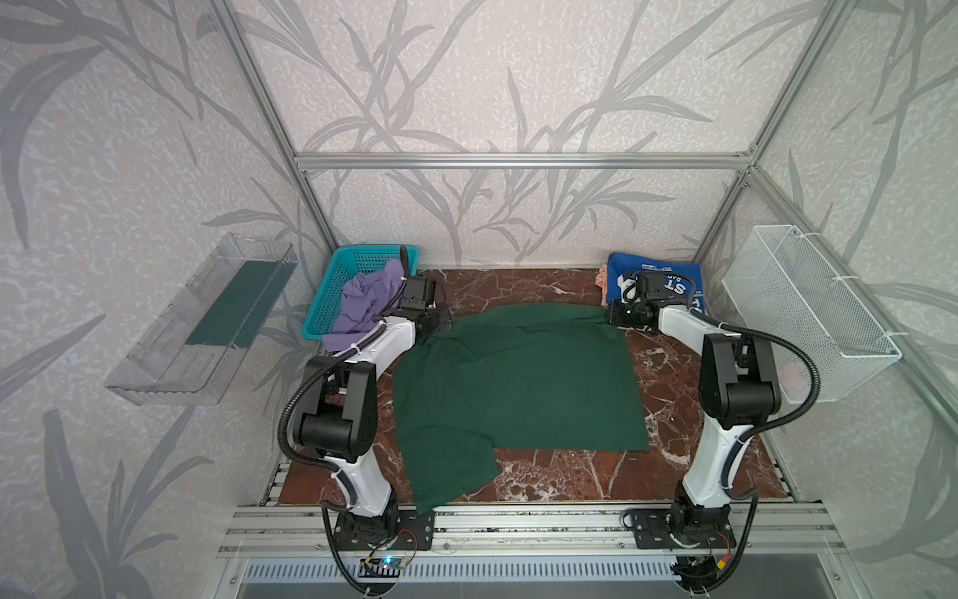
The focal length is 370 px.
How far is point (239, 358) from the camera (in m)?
0.639
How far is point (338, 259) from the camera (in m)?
1.132
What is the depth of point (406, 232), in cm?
117.3
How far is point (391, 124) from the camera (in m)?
0.921
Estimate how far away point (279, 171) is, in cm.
93.8
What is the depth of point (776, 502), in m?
0.803
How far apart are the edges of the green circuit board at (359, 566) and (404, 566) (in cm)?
8.8
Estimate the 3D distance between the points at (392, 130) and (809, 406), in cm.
99.7
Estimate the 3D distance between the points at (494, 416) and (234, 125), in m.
0.873
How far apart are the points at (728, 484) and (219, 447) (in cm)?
95.3
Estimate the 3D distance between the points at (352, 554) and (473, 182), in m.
0.925
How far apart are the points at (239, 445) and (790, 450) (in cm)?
125.4
